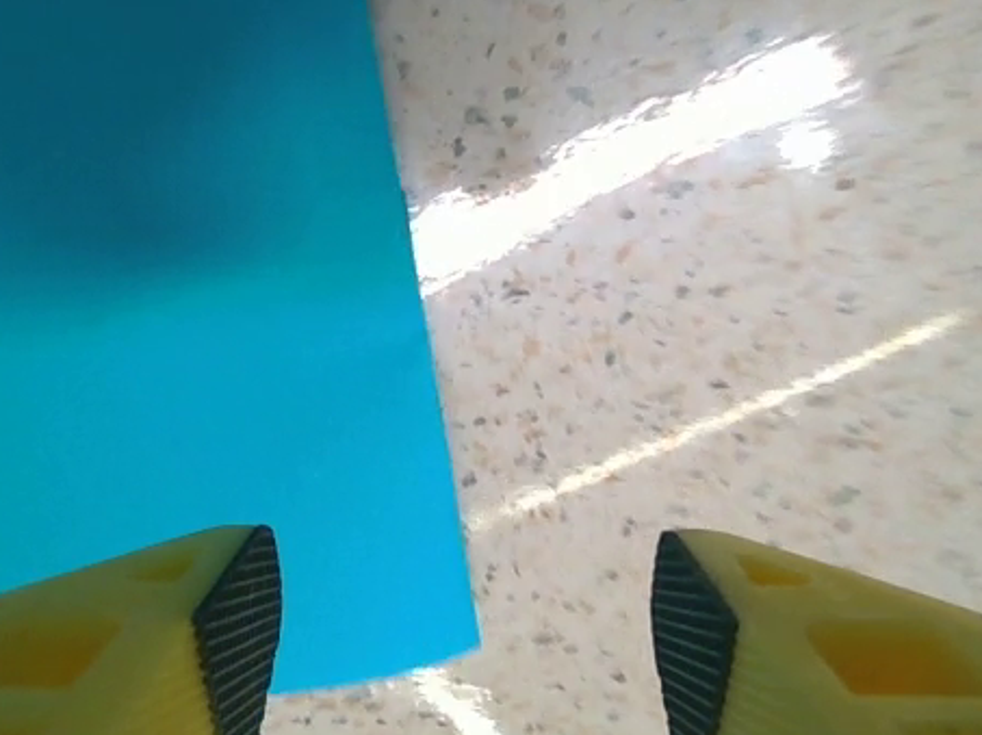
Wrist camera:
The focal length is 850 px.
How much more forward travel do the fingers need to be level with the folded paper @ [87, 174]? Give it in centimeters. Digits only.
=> 3.8
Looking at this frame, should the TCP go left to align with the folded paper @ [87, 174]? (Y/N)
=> Y.
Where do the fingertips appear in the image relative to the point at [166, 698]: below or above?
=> Above.
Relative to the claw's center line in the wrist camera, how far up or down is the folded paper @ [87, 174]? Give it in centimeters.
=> 3.2 up
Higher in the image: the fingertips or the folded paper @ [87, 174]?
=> The folded paper @ [87, 174].
